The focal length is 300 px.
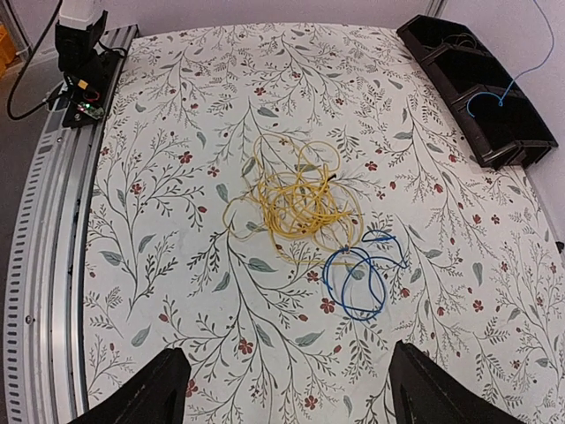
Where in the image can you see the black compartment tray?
(472, 84)

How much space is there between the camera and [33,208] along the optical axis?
1.063 ft

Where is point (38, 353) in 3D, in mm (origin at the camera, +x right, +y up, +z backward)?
(-288, -169, -244)

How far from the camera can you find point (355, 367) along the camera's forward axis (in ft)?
0.915

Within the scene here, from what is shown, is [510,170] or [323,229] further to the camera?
[510,170]

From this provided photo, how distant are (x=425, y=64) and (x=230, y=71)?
363 mm

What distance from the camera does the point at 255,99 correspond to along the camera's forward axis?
43.9 centimetres

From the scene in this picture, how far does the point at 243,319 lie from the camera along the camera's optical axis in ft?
0.968

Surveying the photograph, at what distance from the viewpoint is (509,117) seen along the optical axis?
45.6 cm

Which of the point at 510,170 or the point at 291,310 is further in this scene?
the point at 510,170

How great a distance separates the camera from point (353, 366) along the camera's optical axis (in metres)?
0.279

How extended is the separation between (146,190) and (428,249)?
36.2 centimetres

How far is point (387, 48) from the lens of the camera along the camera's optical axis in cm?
55.0

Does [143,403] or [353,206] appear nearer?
[143,403]

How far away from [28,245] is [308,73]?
0.507 meters

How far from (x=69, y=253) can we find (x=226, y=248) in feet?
0.670

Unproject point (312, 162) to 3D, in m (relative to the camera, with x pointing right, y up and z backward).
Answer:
(0.038, 0.062, -0.391)

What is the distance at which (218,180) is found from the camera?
1.207ft

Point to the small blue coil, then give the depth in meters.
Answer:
[356, 281], 0.322 meters
